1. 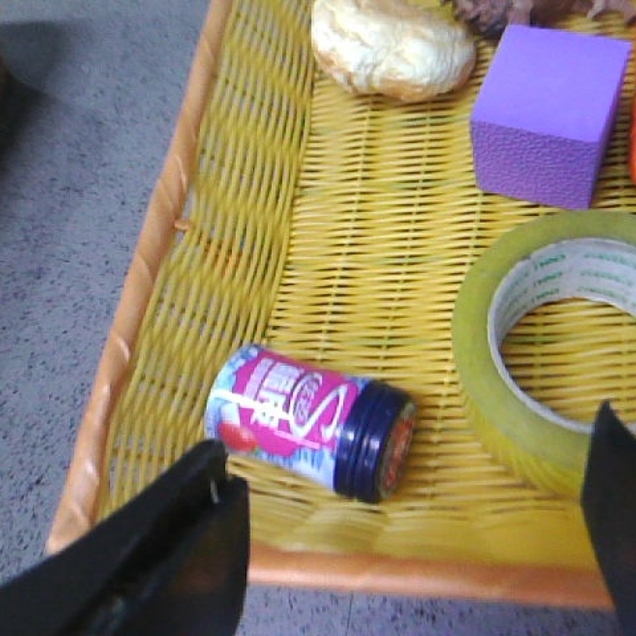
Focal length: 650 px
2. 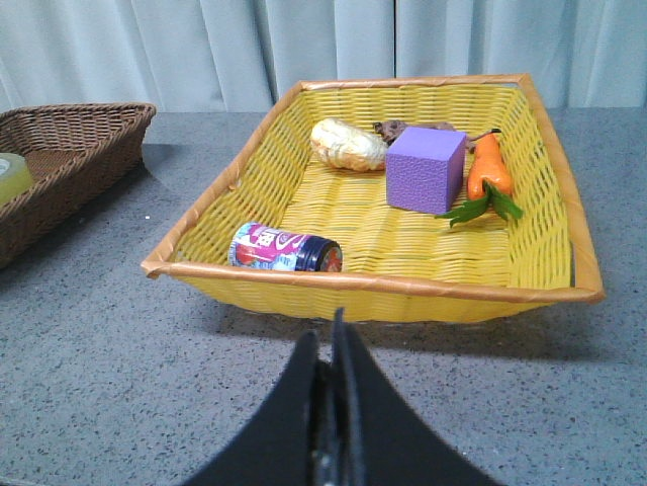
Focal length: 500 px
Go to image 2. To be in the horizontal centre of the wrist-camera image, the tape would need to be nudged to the right.
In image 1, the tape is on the right.
